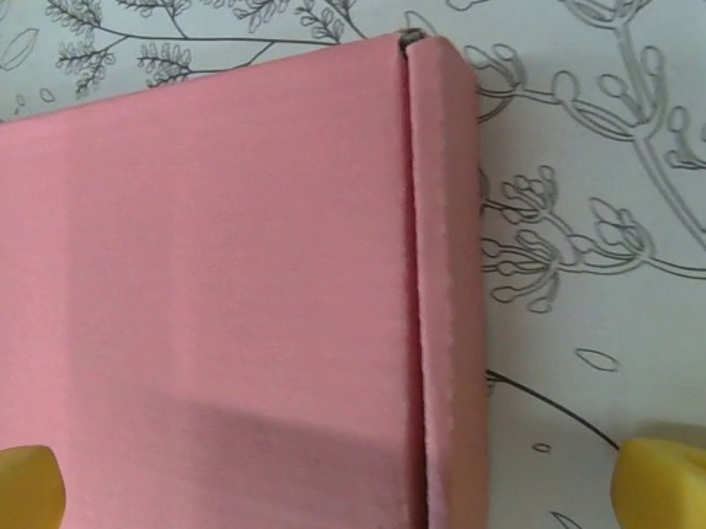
The camera sees pixel (365,119) at a depth of 8.6 centimeters.
Looking through the camera, pixel (536,512) is about 10.8 centimeters away.
Measured in 3D, the distance from pixel (259,169) to pixel (593,183) is 5.8 centimeters.
